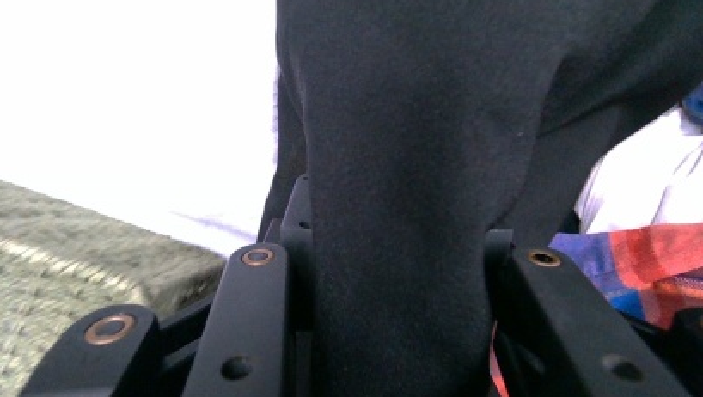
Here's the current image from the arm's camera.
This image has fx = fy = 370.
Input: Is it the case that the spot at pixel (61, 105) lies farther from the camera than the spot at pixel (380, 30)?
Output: Yep
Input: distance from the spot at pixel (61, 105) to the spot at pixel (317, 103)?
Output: Approximately 25.3 centimetres
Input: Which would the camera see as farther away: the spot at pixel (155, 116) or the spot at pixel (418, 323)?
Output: The spot at pixel (155, 116)
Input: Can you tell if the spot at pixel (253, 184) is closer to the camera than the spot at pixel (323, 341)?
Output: Nope
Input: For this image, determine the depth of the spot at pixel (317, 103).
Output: Approximately 8.1 centimetres
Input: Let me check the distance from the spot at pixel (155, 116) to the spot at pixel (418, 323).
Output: Approximately 24.6 centimetres
